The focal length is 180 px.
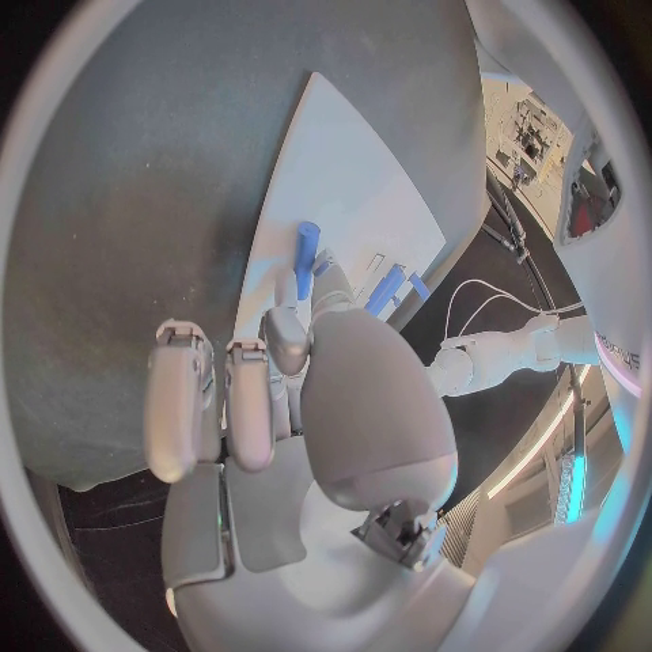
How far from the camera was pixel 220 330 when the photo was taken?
5.44 inches

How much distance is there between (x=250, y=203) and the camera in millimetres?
88

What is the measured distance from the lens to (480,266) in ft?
1.80

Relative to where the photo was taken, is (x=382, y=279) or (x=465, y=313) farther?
(x=465, y=313)

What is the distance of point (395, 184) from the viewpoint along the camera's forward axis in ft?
0.44

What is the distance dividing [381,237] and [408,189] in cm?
4.8

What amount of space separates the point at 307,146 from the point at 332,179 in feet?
0.09

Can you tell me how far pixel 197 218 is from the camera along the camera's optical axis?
74mm

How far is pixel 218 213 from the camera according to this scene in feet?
0.26

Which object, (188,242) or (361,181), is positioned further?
(361,181)

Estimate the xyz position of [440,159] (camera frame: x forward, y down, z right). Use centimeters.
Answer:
(14.0, -14.2, 13.0)

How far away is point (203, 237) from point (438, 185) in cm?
24.3

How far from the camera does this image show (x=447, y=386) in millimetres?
339

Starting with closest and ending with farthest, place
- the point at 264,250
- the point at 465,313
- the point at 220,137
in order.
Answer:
the point at 220,137 < the point at 264,250 < the point at 465,313

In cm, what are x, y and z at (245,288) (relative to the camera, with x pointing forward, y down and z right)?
(12.1, -2.0, -5.2)

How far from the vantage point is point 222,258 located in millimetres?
100

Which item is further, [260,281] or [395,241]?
[395,241]

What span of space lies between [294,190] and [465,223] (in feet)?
1.50

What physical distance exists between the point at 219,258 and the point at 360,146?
105mm

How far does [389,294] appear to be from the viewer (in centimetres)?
21.0

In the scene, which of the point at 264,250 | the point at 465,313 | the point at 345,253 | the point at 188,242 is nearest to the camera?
the point at 188,242

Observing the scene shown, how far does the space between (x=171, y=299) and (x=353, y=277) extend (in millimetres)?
161

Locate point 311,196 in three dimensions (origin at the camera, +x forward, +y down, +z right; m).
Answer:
(0.102, -0.063, -0.005)
